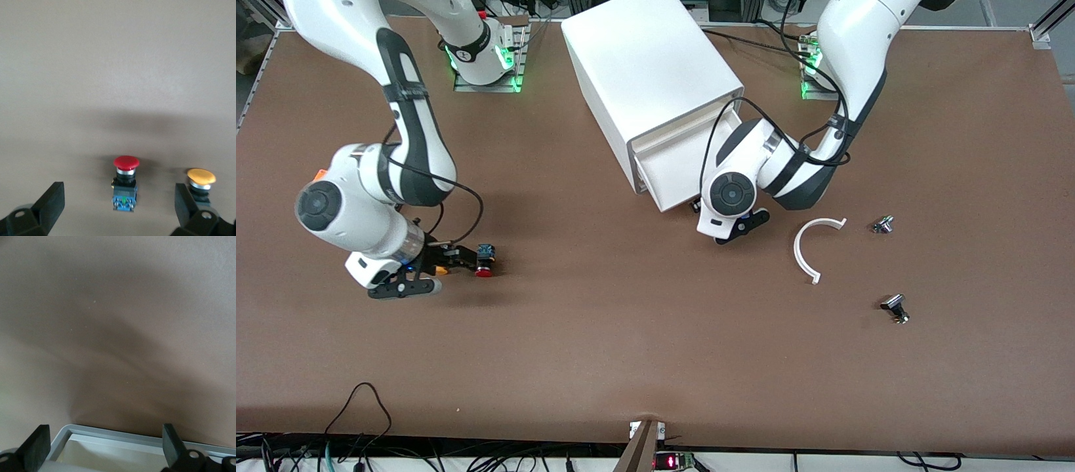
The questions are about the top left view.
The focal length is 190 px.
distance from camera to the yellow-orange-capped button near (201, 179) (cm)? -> Depth: 26.2 centimetres.
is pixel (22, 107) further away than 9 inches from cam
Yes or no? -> Yes
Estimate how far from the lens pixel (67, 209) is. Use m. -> About 0.330 metres.
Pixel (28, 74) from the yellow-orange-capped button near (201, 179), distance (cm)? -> Somewhere around 31.2 centimetres.
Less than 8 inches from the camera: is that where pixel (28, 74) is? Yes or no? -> No
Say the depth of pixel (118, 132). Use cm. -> Around 30.2 centimetres.
